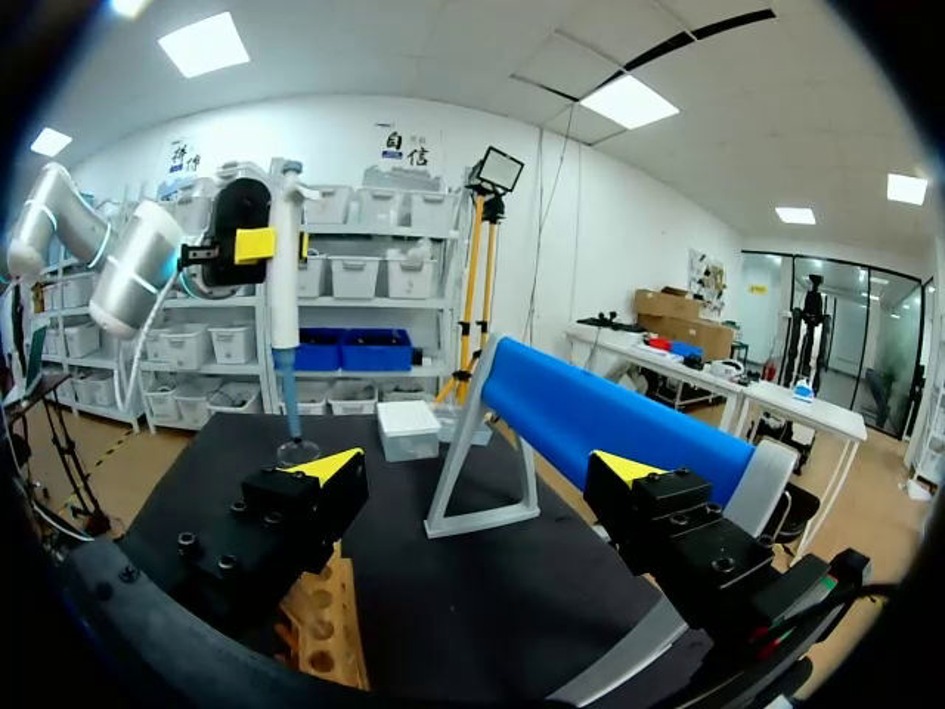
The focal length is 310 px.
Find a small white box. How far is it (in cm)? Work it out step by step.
Location: (408, 429)
Edge pixels: (379, 433), (440, 428)
Span in pixels = √((440 − 379)² + (433 − 428)²) = 61 px
True span ≈ 10.9 cm
Distance from the camera = focal length × true span / span in pixels = 310 × 10.9 / 61 = 55.4 cm
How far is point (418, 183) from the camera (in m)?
2.117
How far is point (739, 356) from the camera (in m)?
3.105
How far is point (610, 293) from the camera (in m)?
2.942
